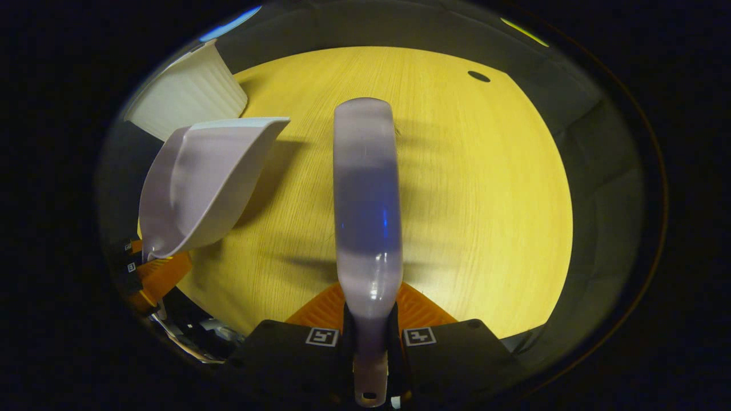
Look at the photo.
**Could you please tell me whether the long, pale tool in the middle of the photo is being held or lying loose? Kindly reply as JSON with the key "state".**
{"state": "held"}

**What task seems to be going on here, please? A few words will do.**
Sweeping up a tabletop

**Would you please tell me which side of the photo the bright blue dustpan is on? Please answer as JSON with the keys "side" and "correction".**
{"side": "left", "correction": "The dustpan is a pale whitish-lilac, not bright blue."}

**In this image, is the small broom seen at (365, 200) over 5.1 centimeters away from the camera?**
Yep

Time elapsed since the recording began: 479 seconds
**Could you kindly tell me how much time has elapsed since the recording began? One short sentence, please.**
479 seconds have elapsed since the recording began.

